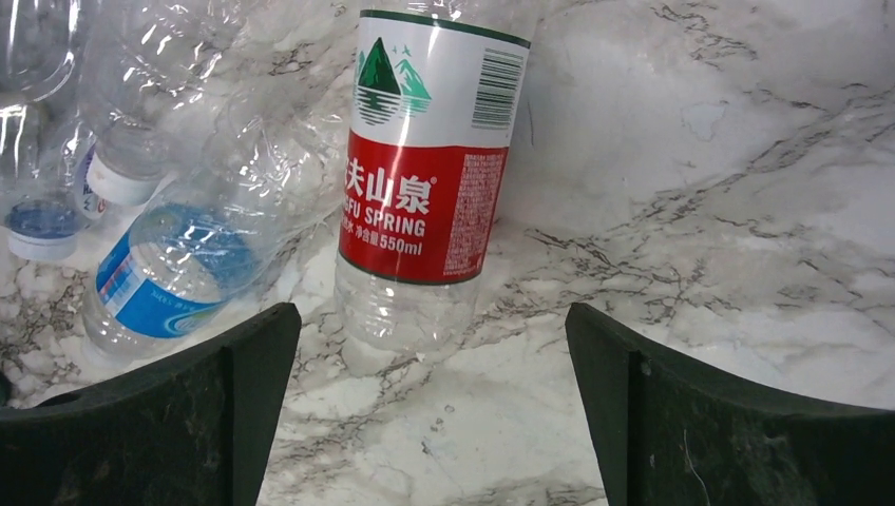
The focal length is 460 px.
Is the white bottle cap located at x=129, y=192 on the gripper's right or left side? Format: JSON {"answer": "left"}
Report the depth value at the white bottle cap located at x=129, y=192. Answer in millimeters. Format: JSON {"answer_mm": 233}
